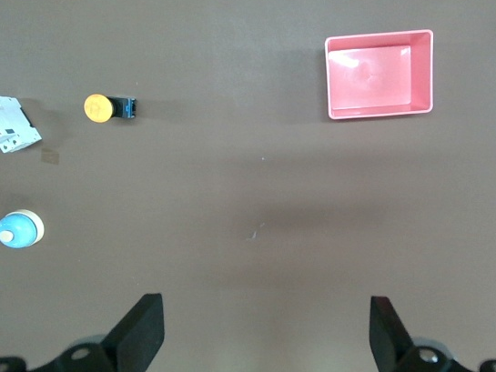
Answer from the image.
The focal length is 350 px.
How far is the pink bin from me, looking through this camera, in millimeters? 542 millimetres
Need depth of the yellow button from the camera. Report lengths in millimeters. 483 millimetres
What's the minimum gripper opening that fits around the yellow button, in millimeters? 41 millimetres
